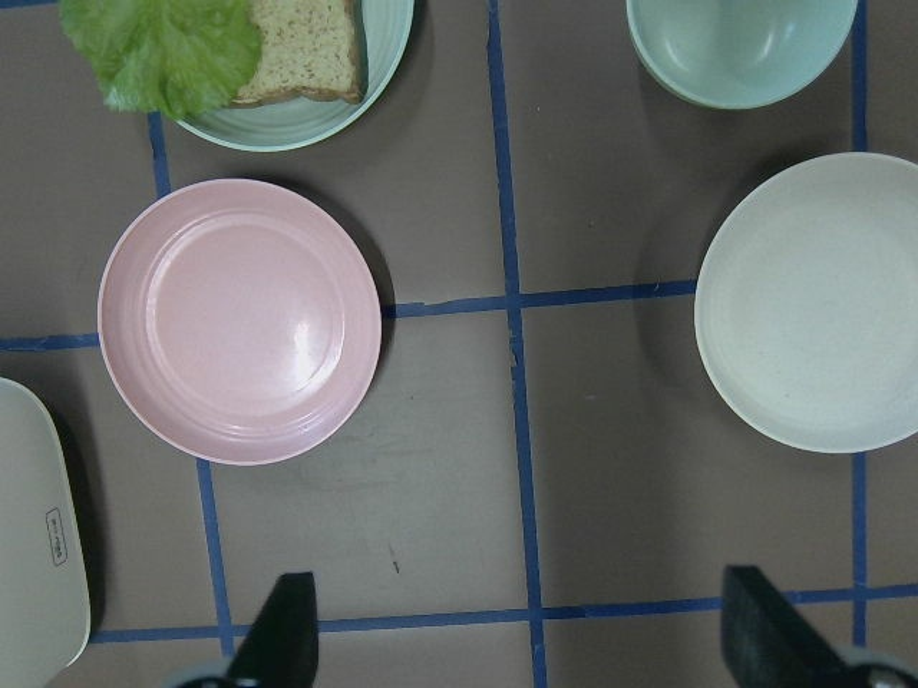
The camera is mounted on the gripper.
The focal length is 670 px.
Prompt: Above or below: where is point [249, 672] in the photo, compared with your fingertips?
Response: below

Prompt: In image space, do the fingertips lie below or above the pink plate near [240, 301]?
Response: below

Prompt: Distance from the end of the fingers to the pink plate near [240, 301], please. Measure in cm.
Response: 37.6 centimetres

